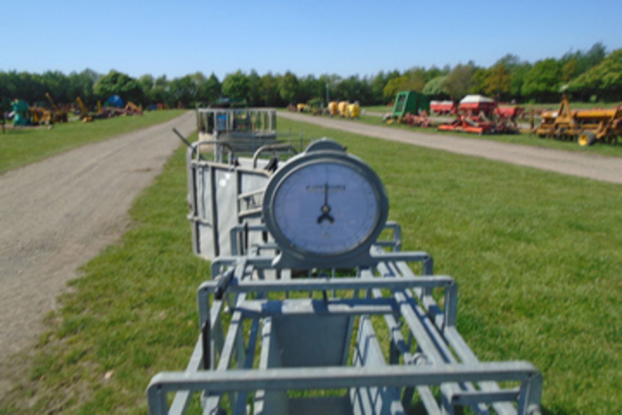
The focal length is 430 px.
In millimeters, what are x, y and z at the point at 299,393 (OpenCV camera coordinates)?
(-85, 1414, 3283)

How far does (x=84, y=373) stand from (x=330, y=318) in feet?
6.64

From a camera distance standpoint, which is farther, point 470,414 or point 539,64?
point 539,64

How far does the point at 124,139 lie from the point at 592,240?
933 inches

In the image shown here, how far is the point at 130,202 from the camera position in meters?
9.47

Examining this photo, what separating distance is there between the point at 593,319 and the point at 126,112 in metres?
66.0

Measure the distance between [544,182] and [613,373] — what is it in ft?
30.3

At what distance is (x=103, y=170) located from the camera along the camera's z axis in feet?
45.4

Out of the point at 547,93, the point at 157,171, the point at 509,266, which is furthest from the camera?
the point at 547,93

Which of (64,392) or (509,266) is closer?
(64,392)

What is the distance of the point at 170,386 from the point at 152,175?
40.9 ft

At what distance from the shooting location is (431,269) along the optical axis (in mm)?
2311

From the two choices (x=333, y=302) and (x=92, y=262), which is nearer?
(x=333, y=302)

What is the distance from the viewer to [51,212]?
8.73 metres

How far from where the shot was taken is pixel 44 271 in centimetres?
562

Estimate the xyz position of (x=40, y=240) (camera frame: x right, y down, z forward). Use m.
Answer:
(-4.36, 0.54, 6.95)

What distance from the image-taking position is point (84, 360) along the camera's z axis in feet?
11.9

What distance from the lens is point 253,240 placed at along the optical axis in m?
5.18

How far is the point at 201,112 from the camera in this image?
17000mm

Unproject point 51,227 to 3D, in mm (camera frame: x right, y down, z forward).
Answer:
(-4637, 356, 7688)

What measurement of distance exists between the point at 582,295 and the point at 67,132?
3174 centimetres

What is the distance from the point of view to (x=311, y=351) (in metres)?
3.27

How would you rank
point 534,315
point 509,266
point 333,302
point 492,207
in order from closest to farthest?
point 333,302, point 534,315, point 509,266, point 492,207
